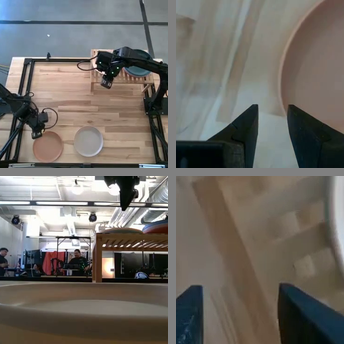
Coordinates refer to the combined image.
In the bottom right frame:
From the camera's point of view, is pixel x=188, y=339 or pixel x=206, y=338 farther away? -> pixel x=206, y=338
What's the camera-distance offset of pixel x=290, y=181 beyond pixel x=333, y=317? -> 9.9 cm
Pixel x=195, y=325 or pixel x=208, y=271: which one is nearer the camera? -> pixel x=195, y=325
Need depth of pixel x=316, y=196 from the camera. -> 18.7 cm
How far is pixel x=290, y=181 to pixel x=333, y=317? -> 11.5 cm
